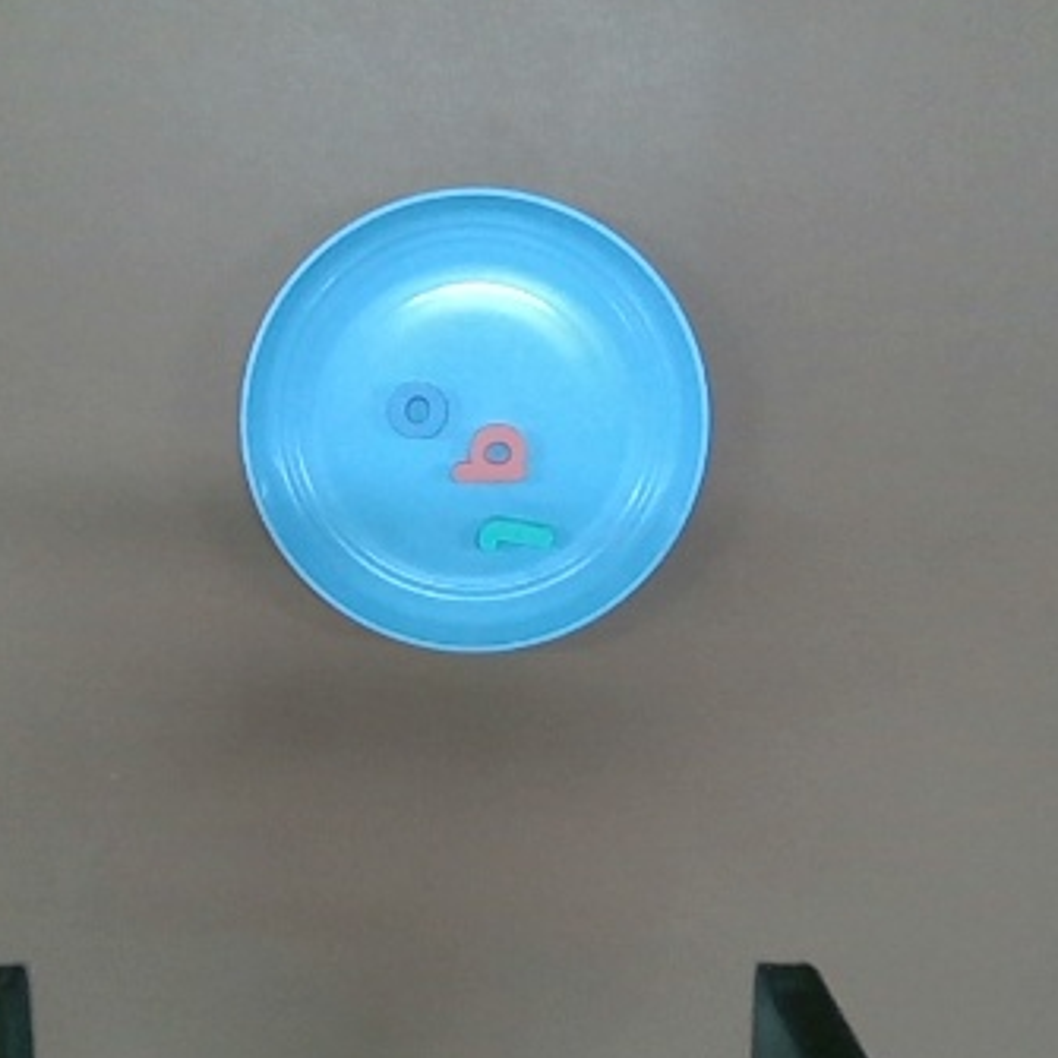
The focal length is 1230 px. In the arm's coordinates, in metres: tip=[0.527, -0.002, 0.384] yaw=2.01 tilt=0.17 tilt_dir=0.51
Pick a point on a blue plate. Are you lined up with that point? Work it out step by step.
Blue plate: at (475, 405)
Going straight down, the gripper lands at: (438, 446)
Gap right in the image: about 0.016 m
Gap up in the image: about 0.018 m
Image right, in the arm's axes = (cos(yaw), sin(yaw)) = (cos(2.01), sin(2.01)) = (-0.425, 0.905)
Image up, in the arm's axes = (-sin(yaw), cos(yaw)) = (-0.905, -0.425)
Move = gap right * image right + gap up * image up = 0.016 * (-0.425, 0.905) + 0.018 * (-0.905, -0.425) = (-0.023, 0.007) m
Goal = tip + move = (0.527, -0.002) + (-0.023, 0.007) = (0.504, 0.005) m
Length of the move = sqrt((-0.023)^2 + 0.007^2) = 0.024 m
Lined up (within 0.02 m)? 0.024 >= 0.02, so no
